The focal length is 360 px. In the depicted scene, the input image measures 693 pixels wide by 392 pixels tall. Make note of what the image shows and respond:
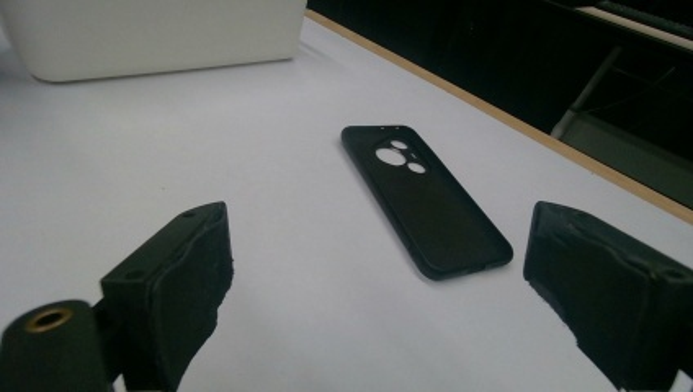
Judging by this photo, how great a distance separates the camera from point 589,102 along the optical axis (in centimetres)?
147.3

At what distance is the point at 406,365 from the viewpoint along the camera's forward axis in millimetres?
179

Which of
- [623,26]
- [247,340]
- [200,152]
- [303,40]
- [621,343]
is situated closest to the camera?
[621,343]

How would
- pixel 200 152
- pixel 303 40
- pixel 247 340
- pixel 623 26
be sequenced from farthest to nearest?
pixel 623 26
pixel 303 40
pixel 200 152
pixel 247 340

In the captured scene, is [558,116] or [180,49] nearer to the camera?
[180,49]

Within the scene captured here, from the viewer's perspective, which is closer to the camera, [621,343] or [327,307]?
[621,343]

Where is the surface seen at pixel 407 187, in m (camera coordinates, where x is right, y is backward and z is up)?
(0.051, -0.290, 0.007)

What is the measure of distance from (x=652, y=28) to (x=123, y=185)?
1.442 metres

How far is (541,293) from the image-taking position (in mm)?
91

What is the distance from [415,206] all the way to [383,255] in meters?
0.061

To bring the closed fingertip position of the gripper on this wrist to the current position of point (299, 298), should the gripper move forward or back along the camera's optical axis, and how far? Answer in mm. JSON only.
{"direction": "forward", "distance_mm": 81}

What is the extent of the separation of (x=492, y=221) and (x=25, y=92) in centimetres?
38.0

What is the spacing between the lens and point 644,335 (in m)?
0.063

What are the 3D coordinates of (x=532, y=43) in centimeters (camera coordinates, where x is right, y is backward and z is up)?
(75.0, -142.0, 61.4)

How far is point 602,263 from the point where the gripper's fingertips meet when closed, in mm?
60

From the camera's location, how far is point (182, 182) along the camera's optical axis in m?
0.239

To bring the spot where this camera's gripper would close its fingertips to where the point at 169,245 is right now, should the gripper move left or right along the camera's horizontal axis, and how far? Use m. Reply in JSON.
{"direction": "left", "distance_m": 0.044}

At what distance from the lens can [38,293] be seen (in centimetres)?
16.3

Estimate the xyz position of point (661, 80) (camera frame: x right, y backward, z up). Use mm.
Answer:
(1269, -1421, 463)

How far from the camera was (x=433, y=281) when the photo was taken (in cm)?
22.4

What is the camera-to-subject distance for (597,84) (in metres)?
1.408

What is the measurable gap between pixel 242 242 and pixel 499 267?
17.4cm

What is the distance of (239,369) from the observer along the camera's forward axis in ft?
0.522

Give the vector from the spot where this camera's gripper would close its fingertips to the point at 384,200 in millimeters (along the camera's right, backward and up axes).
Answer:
(20, -153, 3)

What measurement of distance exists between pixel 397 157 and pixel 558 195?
0.162m

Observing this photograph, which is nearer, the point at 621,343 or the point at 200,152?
the point at 621,343

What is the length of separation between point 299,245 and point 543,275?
0.154 meters
